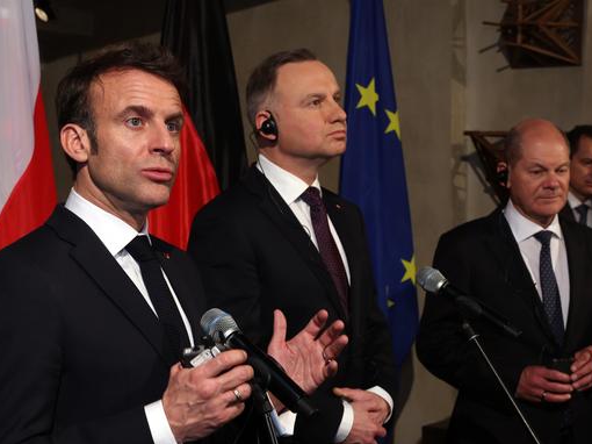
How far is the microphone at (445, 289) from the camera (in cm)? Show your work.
Edges: (424, 266), (516, 337)
Real span across the view ≈ 27.8 cm
Apparent span = √((516 − 424)² + (337 − 266)²) = 116 px
Focal length ≈ 880 px
Distance = focal length × real span ÷ apparent span = 880 × 27.8 ÷ 116 = 210.9 cm
